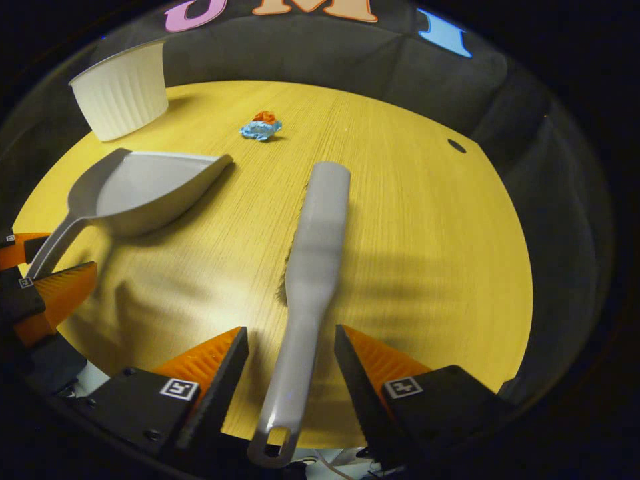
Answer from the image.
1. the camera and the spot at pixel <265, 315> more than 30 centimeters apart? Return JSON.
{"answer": false}
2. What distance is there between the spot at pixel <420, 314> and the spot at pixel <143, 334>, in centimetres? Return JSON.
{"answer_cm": 26.1}
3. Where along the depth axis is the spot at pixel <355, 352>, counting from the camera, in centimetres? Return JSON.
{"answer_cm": 10.2}
